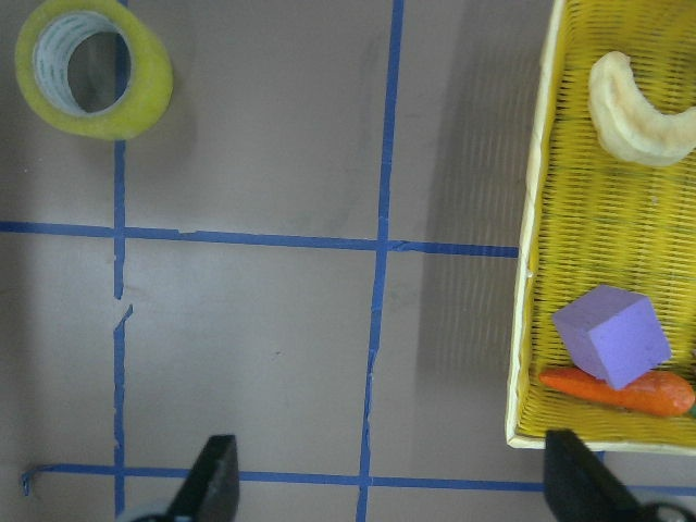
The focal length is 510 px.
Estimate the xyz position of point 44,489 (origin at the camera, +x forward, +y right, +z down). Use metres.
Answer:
(0.508, -0.309, 0.230)

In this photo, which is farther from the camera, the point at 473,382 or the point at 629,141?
the point at 473,382

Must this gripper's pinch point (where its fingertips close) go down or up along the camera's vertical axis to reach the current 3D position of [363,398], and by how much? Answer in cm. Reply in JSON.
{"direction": "down", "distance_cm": 7.6}

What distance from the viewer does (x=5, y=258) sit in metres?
0.474

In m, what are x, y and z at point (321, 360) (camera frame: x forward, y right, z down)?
(0.492, -0.027, 0.095)

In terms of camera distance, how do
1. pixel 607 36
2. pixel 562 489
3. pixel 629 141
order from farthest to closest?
1. pixel 607 36
2. pixel 629 141
3. pixel 562 489

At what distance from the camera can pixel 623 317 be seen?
41.3 cm

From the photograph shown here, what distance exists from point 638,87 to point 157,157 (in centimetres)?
44.2

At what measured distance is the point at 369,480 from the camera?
51.1 cm

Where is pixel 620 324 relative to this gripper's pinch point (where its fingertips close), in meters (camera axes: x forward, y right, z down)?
(0.253, 0.210, -0.007)

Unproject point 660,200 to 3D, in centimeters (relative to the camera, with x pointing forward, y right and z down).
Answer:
(47.1, 29.1, -5.8)

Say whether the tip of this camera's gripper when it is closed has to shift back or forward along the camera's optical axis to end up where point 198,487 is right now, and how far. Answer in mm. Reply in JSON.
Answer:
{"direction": "back", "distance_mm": 44}

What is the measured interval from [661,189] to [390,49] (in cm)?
28.4

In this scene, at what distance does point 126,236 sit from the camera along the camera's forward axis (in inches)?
18.61

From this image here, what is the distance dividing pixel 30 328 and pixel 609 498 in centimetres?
52.1

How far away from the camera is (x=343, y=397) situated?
19.61 inches

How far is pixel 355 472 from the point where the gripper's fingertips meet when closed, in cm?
38.2

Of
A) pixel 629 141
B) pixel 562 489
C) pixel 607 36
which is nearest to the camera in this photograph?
pixel 562 489

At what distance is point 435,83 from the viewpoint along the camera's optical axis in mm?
457

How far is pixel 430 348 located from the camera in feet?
1.616

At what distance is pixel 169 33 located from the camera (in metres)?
0.448

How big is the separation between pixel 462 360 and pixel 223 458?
39.4 cm

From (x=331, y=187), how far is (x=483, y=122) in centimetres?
15.2

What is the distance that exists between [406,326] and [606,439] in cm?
19.6

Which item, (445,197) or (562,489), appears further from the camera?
(445,197)

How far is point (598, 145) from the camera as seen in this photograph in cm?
46.1
